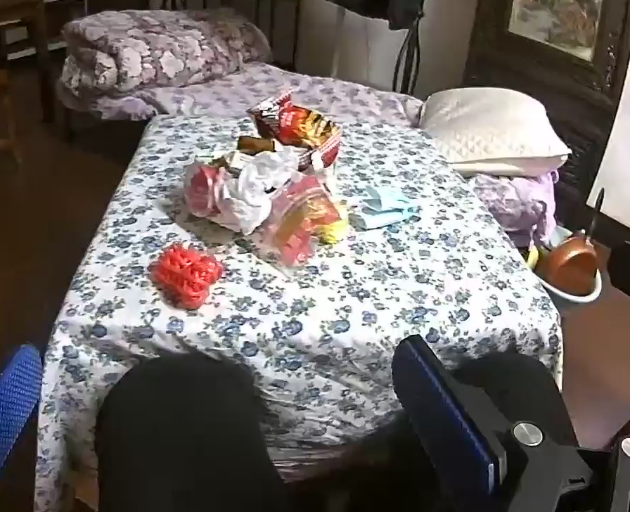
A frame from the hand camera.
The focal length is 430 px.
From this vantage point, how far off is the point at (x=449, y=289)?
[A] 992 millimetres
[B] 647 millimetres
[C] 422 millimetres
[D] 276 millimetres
C
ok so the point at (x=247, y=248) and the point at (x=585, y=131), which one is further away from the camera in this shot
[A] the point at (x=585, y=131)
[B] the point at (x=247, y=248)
A
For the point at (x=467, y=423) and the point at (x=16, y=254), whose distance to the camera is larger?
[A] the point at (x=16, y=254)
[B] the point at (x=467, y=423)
A
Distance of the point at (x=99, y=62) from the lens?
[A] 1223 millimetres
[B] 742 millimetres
A
